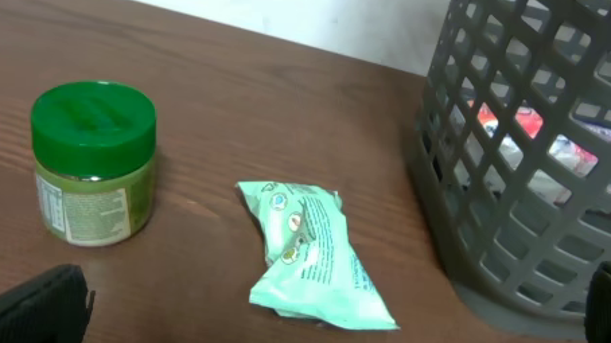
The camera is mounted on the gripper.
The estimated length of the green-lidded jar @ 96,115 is 0.10m.
